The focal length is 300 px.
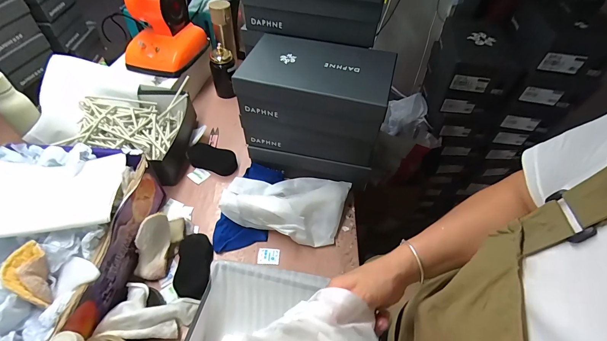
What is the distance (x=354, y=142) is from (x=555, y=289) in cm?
45.4

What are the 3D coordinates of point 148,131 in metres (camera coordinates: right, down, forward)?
(-0.417, -0.104, 0.817)

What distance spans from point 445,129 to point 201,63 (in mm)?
851

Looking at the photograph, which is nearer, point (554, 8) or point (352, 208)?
point (352, 208)

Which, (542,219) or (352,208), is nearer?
(542,219)

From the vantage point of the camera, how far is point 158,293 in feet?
1.912

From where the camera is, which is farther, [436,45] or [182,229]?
[436,45]

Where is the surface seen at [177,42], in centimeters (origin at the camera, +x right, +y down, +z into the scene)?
(-35.4, -36.2, 85.7)

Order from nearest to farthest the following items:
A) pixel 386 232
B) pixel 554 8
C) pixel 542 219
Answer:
pixel 542 219 < pixel 554 8 < pixel 386 232

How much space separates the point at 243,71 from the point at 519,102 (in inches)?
32.98

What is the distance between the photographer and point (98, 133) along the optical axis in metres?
0.777

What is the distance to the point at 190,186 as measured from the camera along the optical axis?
2.513 ft

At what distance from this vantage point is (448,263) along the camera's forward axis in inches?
15.00

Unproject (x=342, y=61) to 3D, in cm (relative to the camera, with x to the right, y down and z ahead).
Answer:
(7.8, -21.5, 59.9)

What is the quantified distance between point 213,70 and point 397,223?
3.436 feet

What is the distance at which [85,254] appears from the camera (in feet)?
1.669

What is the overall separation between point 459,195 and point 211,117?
1.096 m

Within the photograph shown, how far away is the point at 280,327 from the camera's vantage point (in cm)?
30.5

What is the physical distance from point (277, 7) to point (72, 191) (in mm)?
537

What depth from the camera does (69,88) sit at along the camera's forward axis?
0.818 metres

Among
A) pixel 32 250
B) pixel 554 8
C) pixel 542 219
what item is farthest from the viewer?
pixel 554 8

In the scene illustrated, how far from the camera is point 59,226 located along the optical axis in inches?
19.34

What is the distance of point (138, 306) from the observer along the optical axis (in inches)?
21.06
